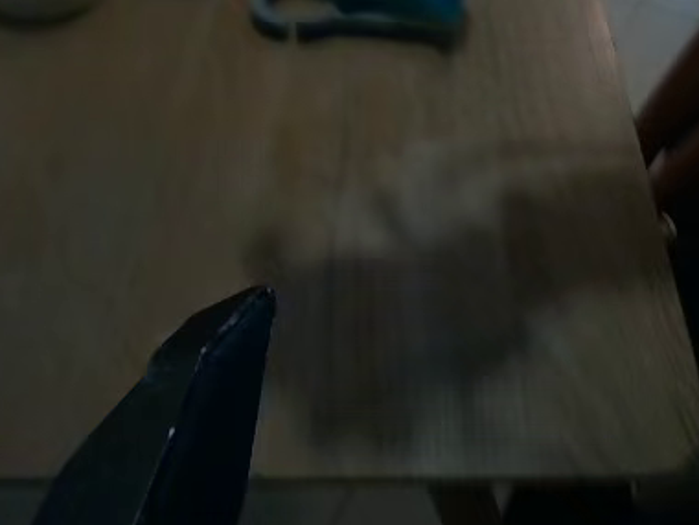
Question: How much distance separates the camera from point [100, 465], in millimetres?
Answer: ~75mm.

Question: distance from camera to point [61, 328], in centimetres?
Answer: ~35.0cm.

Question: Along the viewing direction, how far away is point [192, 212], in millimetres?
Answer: ~385mm.

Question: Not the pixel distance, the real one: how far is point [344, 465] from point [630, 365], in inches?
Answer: ~4.8in.

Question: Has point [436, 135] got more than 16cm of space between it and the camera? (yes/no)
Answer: Yes.

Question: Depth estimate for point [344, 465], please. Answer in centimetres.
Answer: ~29.0cm.

